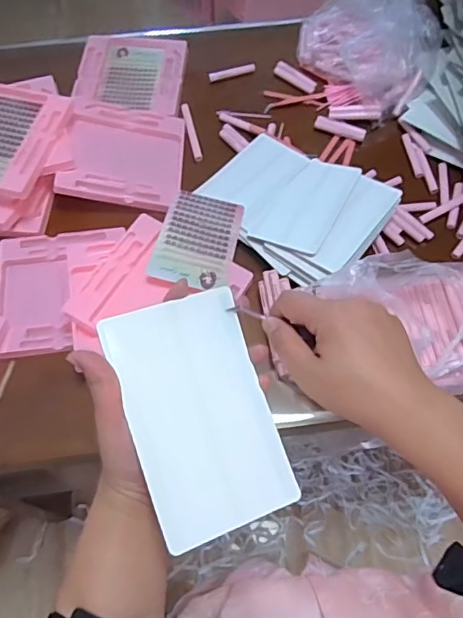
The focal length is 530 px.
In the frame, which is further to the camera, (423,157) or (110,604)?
(423,157)

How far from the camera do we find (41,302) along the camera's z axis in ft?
2.486

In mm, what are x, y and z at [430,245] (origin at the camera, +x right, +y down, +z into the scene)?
(306, -97, 821)

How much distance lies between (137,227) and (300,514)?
3.232 ft

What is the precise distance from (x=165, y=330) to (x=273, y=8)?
6.703 feet

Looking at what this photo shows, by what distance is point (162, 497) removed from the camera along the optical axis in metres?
0.364

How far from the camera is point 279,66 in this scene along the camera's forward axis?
986 mm

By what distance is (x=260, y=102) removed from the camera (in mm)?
950

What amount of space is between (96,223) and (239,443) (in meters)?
0.572

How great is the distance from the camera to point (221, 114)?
3.050ft

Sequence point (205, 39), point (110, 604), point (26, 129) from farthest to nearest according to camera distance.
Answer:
point (205, 39) → point (26, 129) → point (110, 604)

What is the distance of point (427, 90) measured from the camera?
3.020ft

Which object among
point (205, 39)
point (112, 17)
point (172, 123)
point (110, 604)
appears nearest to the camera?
point (110, 604)

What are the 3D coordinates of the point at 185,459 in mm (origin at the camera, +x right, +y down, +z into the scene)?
(-34, 109, 381)

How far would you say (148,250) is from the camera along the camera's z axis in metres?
0.744

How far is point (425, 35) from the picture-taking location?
90.2cm

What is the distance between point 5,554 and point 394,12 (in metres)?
1.486

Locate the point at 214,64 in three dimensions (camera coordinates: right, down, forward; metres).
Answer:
(-0.032, -0.455, 0.988)

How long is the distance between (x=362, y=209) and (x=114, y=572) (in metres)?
0.598

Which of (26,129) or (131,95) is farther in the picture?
(131,95)

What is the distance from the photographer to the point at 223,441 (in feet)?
1.289

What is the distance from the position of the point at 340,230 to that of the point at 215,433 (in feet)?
1.508
